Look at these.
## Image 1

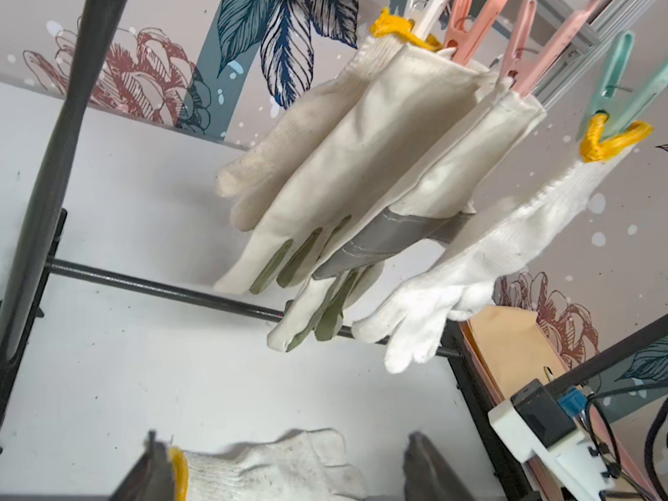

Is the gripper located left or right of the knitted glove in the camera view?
left
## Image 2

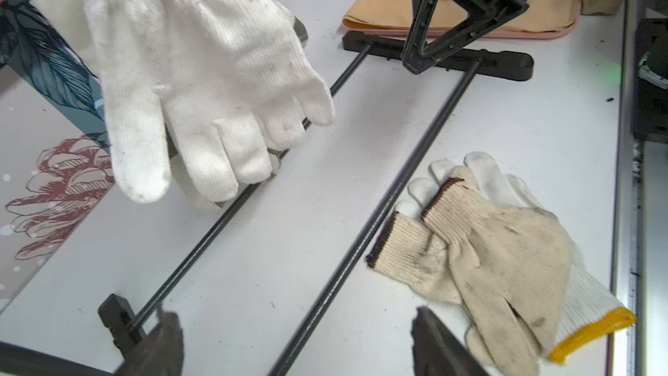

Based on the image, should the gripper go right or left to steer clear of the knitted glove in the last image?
right
